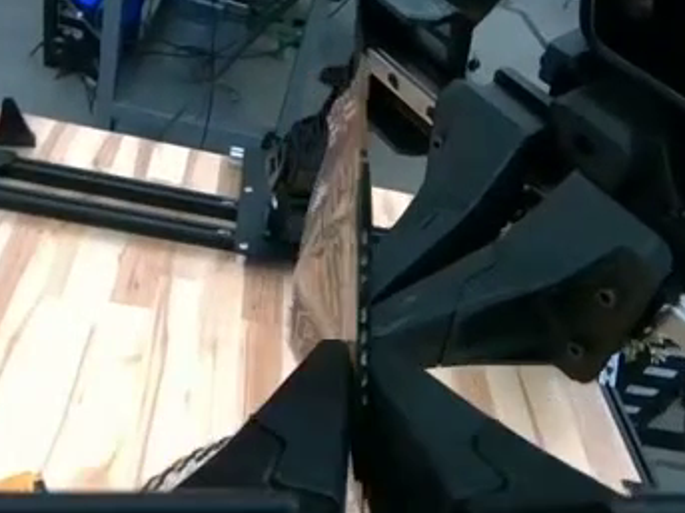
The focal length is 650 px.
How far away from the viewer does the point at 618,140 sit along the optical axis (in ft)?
0.50

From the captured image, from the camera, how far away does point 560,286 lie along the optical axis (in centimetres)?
15.1

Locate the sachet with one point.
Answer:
(338, 234)

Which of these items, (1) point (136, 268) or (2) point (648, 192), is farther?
(1) point (136, 268)

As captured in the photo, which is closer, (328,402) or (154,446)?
(328,402)

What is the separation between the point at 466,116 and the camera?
0.17 m

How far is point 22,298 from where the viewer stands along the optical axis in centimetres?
59.0

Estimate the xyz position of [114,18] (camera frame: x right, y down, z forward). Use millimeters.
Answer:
(-663, -691, 1831)

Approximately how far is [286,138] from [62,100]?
1.93m

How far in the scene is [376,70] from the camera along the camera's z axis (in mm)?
216

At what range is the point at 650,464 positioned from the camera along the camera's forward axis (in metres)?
0.68

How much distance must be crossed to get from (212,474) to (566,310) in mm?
120

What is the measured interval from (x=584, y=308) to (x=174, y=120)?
7.024 feet

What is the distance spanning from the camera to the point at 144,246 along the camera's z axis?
691 mm

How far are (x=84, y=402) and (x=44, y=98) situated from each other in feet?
6.86

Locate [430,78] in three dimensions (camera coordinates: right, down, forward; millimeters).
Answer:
(27, -55, 202)

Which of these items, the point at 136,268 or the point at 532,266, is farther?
the point at 136,268

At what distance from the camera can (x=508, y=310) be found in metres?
0.15
